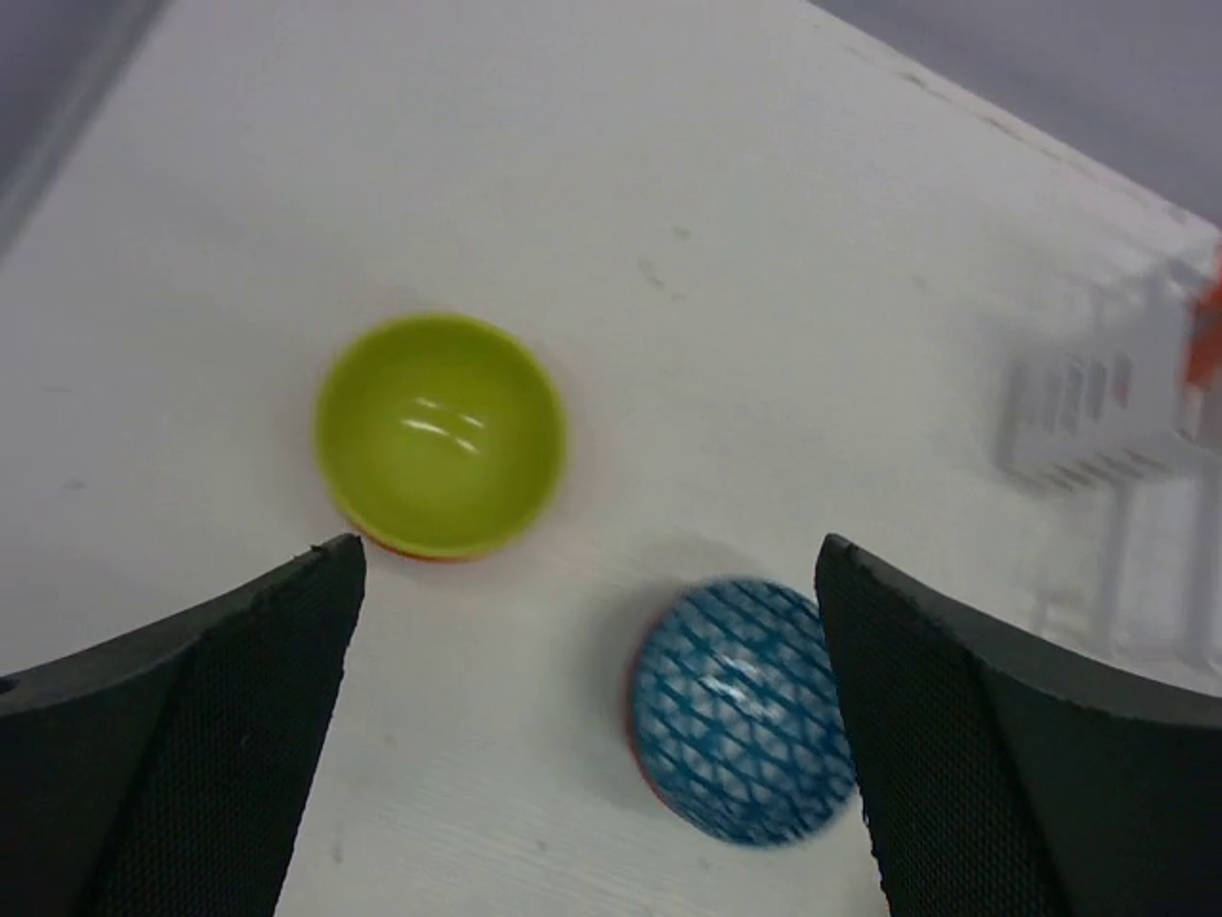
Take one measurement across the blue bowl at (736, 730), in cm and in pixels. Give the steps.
Actual span ≈ 11.6 cm
Edge pixels: (705, 585), (762, 845)
Span in pixels = √((762 - 705)² + (845 - 585)²) = 266 px
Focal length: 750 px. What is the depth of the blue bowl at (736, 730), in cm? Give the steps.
Depth = focal length · actual span / span in pixels = 750 · 11.6 / 266 = 32.7 cm
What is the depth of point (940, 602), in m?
0.10
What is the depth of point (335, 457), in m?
0.32
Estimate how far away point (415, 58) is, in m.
0.43
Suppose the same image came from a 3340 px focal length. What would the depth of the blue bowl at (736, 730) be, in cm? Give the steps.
Depth = focal length · actual span / span in pixels = 3340 · 11.6 / 266 = 145.7 cm
